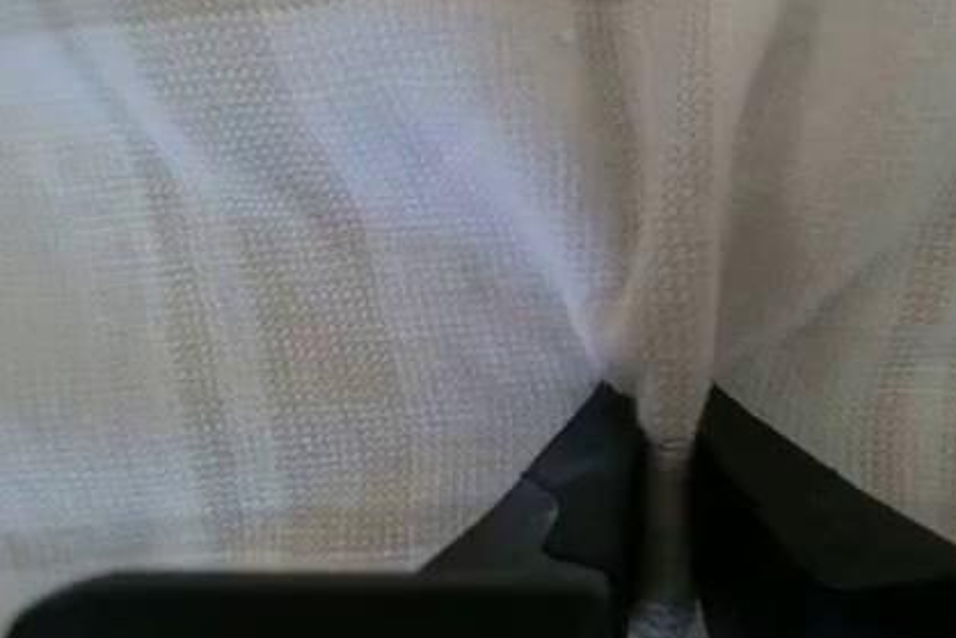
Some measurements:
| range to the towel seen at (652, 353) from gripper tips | 0.017 meters |
